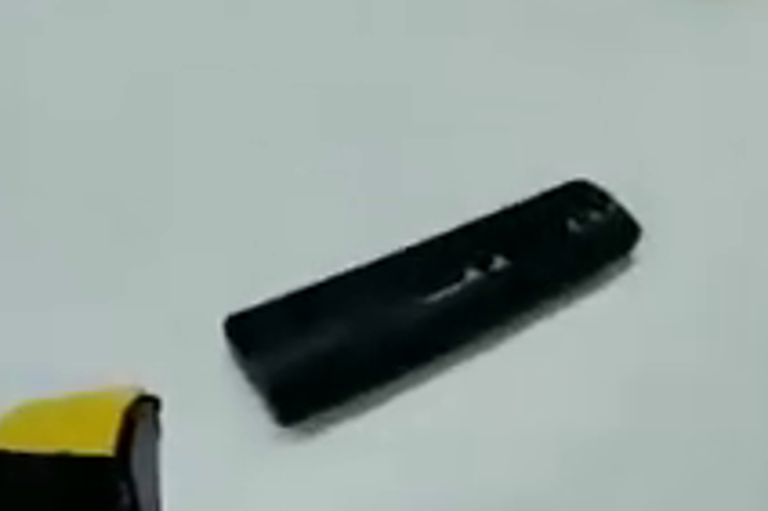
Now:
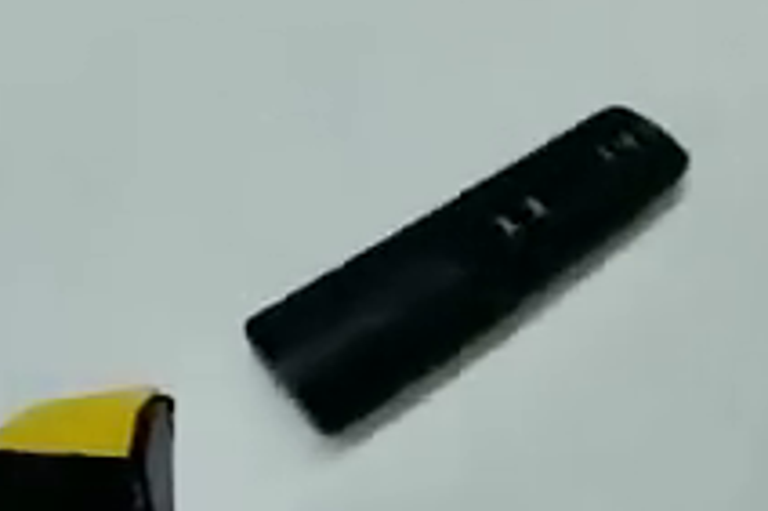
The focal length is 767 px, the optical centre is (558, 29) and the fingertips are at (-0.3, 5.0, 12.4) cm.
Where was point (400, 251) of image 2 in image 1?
[363, 282]
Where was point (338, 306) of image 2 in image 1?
[307, 320]
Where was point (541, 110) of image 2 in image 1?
[514, 177]
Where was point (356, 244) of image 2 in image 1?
[326, 271]
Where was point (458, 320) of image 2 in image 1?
[413, 347]
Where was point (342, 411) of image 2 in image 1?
[304, 412]
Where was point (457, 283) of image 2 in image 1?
[415, 316]
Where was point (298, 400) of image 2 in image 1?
[267, 396]
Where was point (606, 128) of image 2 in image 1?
[573, 201]
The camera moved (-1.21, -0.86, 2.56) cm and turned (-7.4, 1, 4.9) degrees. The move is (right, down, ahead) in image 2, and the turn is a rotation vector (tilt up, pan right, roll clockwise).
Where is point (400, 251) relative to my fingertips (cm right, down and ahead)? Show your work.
Same point in image 1: (363, 282)
Lens distortion: too large to triangulate
Depth by eye ~ 20.1 cm
Right of the camera ~ -4.3 cm
Down from the camera ~ 6.1 cm
Offset = (right, down, depth) - fingertips = (-4.3, 6.1, 20.1) - (-0.3, 5.0, 12.4) = (-4.0, 1.1, 7.7) cm
Is that point where the fingertips would close? no
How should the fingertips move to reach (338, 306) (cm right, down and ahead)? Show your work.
Same point in image 1: (307, 320)
Lens distortion: too large to triangulate
Depth by eye ~ 18.3 cm
Right of the camera ~ -5.7 cm
Down from the camera ~ 7.1 cm
Offset = (right, down, depth) - fingertips = (-5.7, 7.1, 18.3) - (-0.3, 5.0, 12.4) = (-5.4, 2.1, 5.9) cm
Is that point where the fingertips would close? no
